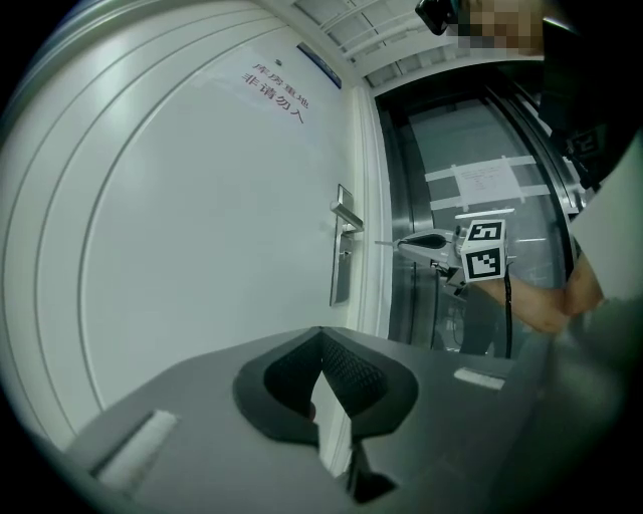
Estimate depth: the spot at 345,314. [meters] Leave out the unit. 0.39
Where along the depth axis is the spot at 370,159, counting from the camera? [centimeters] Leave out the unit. 52
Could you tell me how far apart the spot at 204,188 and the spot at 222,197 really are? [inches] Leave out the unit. 1
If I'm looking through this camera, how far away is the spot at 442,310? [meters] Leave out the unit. 0.52
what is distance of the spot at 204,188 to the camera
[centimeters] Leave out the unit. 17
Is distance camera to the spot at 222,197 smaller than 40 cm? yes
